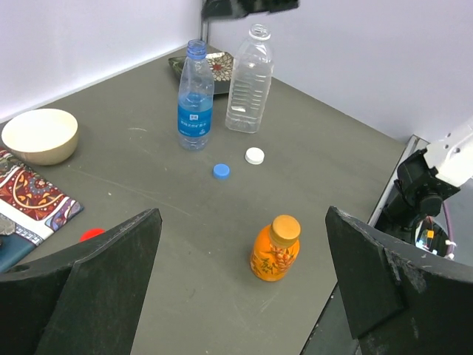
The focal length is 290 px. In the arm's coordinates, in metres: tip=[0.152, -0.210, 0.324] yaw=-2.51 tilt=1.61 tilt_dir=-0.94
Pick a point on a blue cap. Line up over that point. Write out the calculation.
Blue cap: pixel (220, 169)
Where the gripper would land: (210, 349)
Error right in the image ≈ -0.005 m (measured in the arm's xy plane; from this camera angle, the point appears right of the landing spot)
Error up in the image ≈ 0.315 m
Image right, in the arm's axes = (cos(yaw), sin(yaw)) = (cos(-2.51), sin(-2.51)) = (-0.807, -0.590)
Image up, in the arm's axes = (-sin(yaw), cos(yaw)) = (0.590, -0.807)
Move = error right × image right + error up × image up = -0.005 × (-0.807, -0.590) + 0.315 × (0.590, -0.807) = (0.190, -0.251) m
Goal = tip + move = (0.152, -0.210) + (0.190, -0.251) = (0.342, -0.461) m
Distance to move = √(0.190² + (-0.251)²) = 0.315 m
Lined up before the move (within 0.02 m)? 0.315 ≥ 0.02, so no
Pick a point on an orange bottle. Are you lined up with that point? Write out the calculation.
Orange bottle: pixel (276, 248)
Where the gripper would land: (210, 349)
Error right in the image ≈ 0.076 m
Error up in the image ≈ 0.107 m
Image right, in the arm's axes = (cos(yaw), sin(yaw)) = (cos(-2.51), sin(-2.51)) = (-0.807, -0.590)
Image up, in the arm's axes = (-sin(yaw), cos(yaw)) = (0.590, -0.807)
Move = error right × image right + error up × image up = 0.076 × (-0.807, -0.590) + 0.107 × (0.590, -0.807) = (0.002, -0.131) m
Goal = tip + move = (0.152, -0.210) + (0.002, -0.131) = (0.154, -0.341) m
Distance to move = √(0.002² + (-0.131)²) = 0.131 m
Lined up (within 0.02 m)? 0.131 ≥ 0.02, so no
